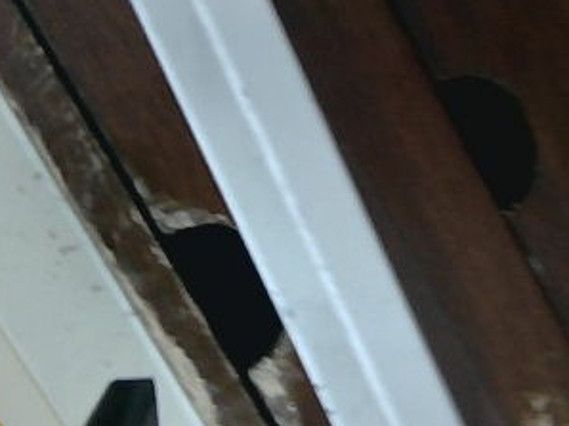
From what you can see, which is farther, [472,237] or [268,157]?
[472,237]

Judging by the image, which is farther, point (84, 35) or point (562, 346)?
point (562, 346)

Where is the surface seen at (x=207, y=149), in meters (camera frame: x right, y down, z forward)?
(-0.018, -0.015, 0.209)

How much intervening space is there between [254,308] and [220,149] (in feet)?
0.135

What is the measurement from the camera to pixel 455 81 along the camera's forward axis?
0.748ft

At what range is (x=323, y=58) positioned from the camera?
22.1 cm

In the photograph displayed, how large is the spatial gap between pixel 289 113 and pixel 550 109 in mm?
86

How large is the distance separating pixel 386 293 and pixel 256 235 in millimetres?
35

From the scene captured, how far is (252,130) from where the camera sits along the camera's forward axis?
19.0cm

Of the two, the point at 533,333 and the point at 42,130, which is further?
the point at 533,333

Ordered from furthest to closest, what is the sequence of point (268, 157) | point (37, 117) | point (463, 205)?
point (463, 205)
point (37, 117)
point (268, 157)

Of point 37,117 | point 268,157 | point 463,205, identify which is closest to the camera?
point 268,157

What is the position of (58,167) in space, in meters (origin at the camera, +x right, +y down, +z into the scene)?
(-0.052, -0.011, 0.210)

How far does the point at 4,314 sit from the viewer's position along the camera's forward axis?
0.709 ft

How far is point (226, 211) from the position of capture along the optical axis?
0.218 metres

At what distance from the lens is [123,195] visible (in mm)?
213

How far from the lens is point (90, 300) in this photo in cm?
21.9

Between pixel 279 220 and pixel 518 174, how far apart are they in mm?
70

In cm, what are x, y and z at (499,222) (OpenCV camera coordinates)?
(5.7, 0.3, 23.2)

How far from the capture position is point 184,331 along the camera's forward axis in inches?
8.53

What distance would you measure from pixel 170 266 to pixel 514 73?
0.333 feet

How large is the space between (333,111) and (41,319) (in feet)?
0.280

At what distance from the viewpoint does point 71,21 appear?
0.688 ft
